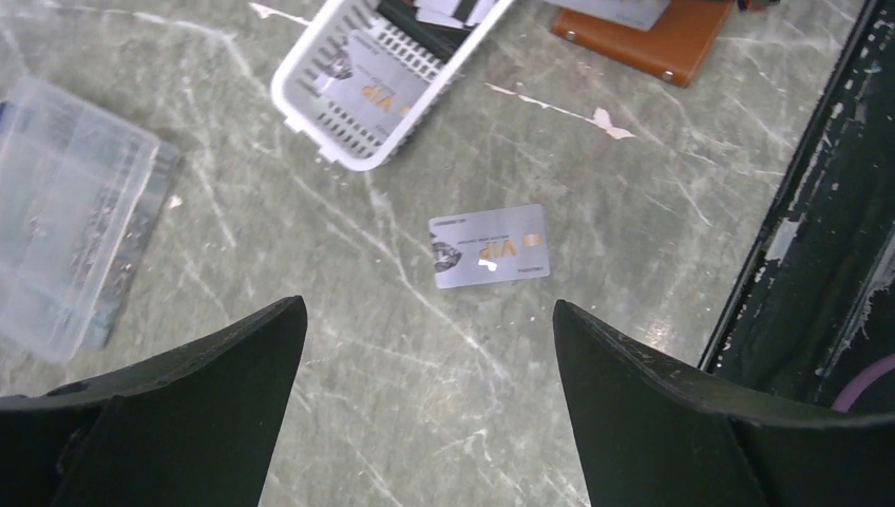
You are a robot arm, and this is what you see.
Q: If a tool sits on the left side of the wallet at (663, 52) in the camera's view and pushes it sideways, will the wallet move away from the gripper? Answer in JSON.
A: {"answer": "yes"}
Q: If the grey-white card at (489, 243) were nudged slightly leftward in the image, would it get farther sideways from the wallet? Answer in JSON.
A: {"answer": "yes"}
